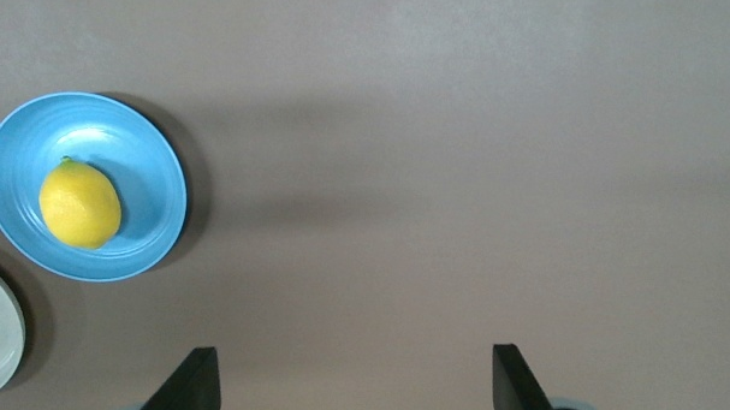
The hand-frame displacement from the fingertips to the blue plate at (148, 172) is 9.2 inches to the left, 1.3 inches up and 12.8 inches forward.
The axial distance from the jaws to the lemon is 10.8 inches.
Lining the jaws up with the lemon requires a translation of 10.8 inches to the left and 0.3 inches up.
